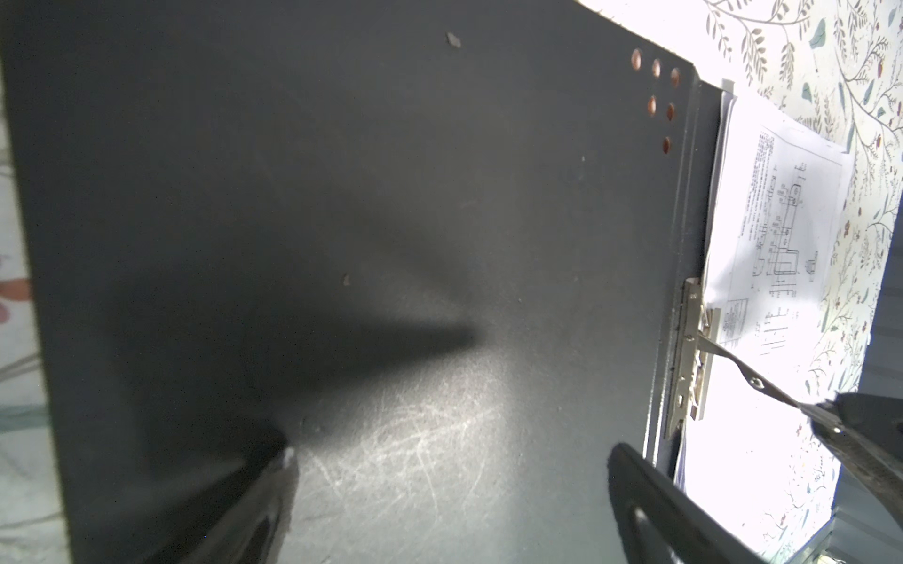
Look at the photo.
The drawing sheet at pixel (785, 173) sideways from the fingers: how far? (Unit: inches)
right 9.8 inches

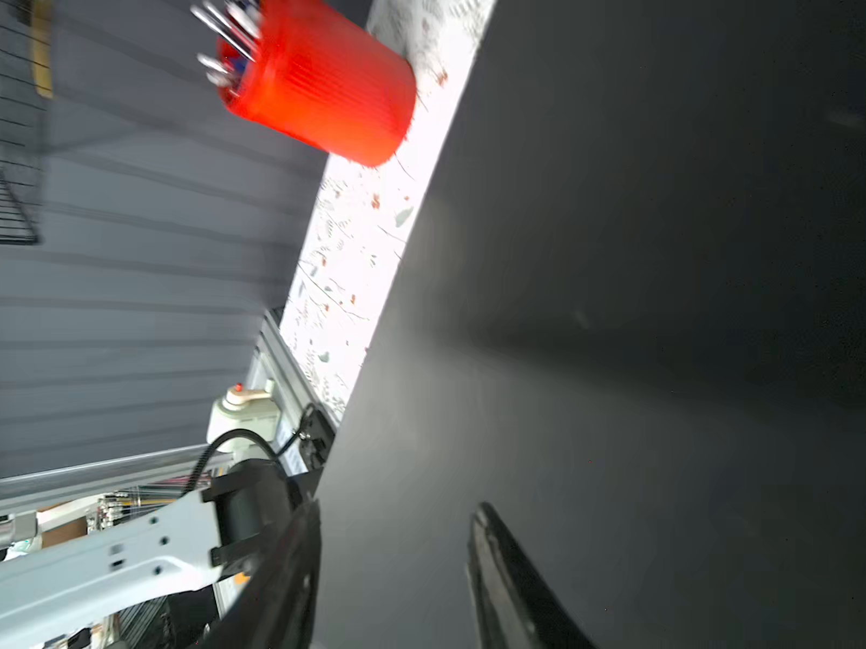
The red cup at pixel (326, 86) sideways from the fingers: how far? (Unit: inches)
left 2.1 inches

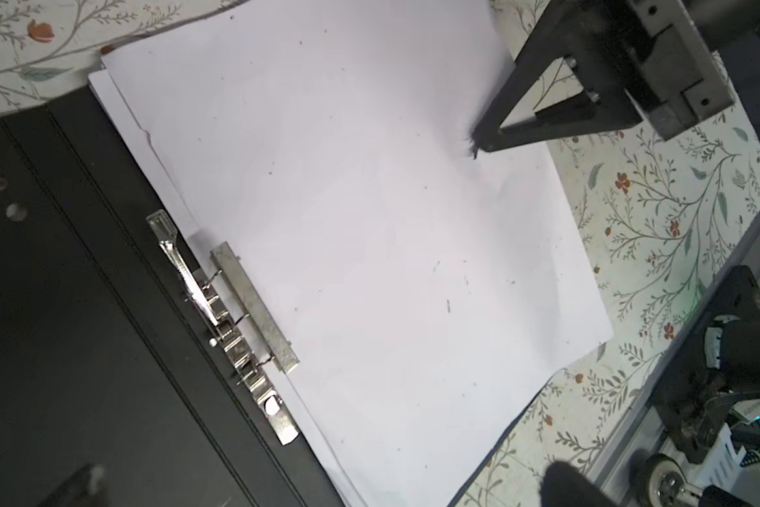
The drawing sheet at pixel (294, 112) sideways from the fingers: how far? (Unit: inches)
left 0.6 inches

